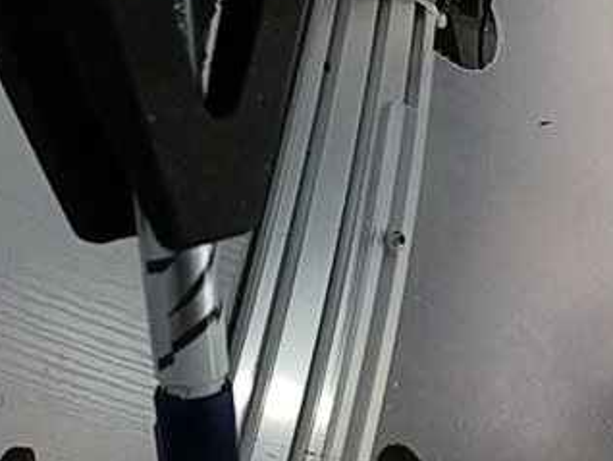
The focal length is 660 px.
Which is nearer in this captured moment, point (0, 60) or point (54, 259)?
point (0, 60)

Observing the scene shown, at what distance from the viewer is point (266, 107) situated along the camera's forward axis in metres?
0.079

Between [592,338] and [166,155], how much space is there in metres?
0.473

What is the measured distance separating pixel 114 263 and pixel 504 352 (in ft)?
0.832

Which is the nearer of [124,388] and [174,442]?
[174,442]

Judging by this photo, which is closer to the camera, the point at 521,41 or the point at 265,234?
the point at 265,234

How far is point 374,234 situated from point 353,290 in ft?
0.110

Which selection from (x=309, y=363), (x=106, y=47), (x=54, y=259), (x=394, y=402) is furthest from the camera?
(x=394, y=402)

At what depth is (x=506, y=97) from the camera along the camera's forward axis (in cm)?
45.5

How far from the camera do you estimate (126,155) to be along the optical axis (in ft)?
0.226

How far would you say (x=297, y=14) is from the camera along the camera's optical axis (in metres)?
0.081

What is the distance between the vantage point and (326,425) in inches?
12.77

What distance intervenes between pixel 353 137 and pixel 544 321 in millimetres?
195

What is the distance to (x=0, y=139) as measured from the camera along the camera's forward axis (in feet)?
0.875

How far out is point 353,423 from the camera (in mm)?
330

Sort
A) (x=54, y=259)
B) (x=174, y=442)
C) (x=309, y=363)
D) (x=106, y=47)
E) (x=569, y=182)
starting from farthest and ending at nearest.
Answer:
(x=569, y=182)
(x=309, y=363)
(x=54, y=259)
(x=174, y=442)
(x=106, y=47)

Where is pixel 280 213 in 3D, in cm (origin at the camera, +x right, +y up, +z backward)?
(-1.3, 0.9, -33.3)

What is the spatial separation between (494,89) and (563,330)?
17.9 centimetres

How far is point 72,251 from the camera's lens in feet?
0.913

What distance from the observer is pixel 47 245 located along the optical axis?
0.272m

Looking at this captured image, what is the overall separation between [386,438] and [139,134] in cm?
31.2

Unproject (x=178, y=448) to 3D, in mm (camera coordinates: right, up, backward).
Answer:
(-16, -29, -84)

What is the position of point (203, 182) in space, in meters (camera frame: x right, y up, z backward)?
(-0.012, 0.005, -0.074)
